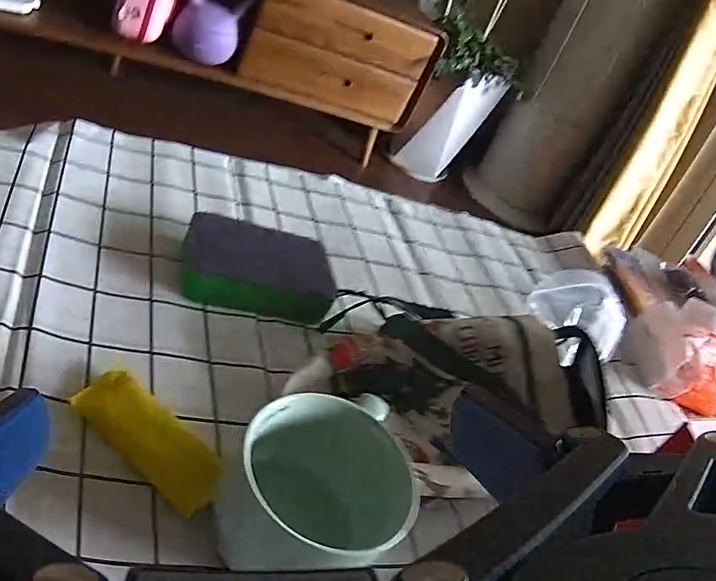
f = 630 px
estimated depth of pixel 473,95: 182.4 centimetres
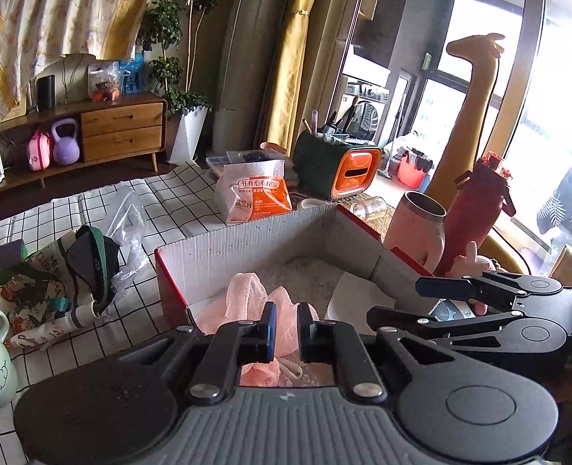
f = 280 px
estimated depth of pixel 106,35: 107.7 centimetres
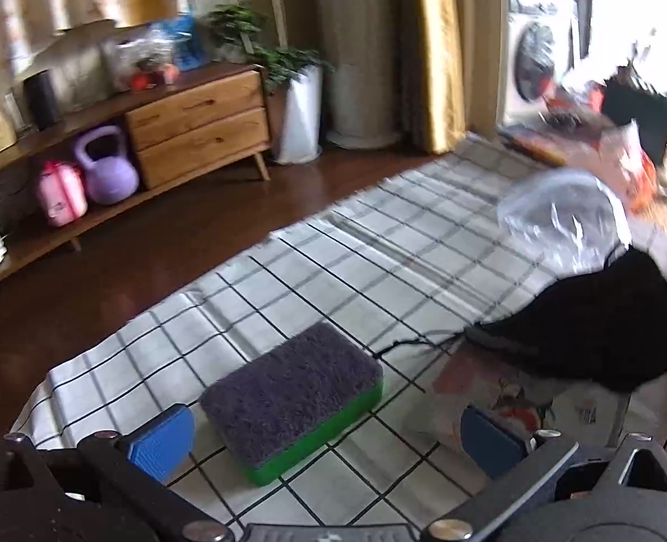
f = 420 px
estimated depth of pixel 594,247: 30.9 centimetres
